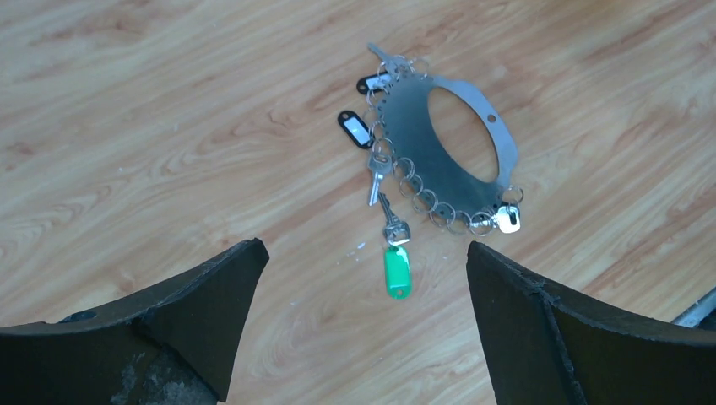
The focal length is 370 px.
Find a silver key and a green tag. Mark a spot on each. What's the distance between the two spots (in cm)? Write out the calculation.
Silver key: pixel (396, 232), depth: about 34.2 cm
Green tag: pixel (398, 283), depth: about 32.9 cm
Difference across the image: about 4.5 cm
Depth difference = 34.2 - 32.9 = 1.3 cm
Straight-line distance = sqrt(difference across the image^2 + depth difference^2) = sqrt(4.5^2 + 1.3^2) = 4.7 cm
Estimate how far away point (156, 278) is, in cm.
32.4
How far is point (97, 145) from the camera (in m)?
0.353
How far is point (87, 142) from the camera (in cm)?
35.3
